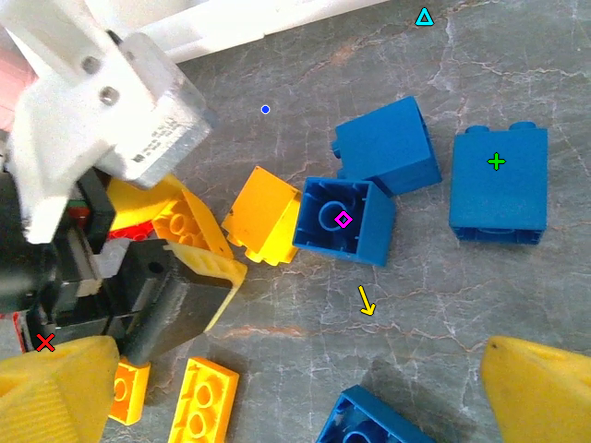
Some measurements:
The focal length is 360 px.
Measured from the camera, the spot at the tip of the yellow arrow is eighteen centimetres away.
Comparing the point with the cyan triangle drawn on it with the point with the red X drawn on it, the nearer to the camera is the point with the red X drawn on it.
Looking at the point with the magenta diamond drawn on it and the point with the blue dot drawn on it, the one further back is the point with the blue dot drawn on it.
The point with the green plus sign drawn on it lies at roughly fourteen centimetres from the camera.
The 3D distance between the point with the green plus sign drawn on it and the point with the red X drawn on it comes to nineteen centimetres.
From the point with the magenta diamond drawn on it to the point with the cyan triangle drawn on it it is thirteen centimetres.
